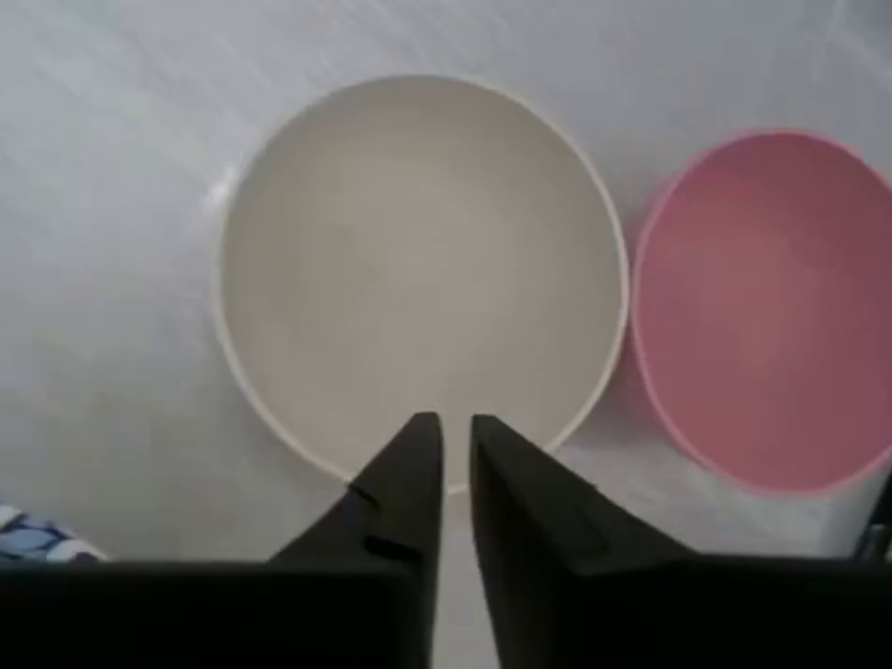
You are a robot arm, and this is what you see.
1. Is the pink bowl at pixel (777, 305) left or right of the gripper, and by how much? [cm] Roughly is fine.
18 to the right
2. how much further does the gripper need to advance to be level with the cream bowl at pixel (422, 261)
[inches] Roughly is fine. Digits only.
7
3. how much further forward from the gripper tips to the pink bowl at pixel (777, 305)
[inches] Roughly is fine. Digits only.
8
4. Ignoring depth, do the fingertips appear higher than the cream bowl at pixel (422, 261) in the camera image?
no
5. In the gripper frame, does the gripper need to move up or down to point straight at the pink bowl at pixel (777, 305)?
down
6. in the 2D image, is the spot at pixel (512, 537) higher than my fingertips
no
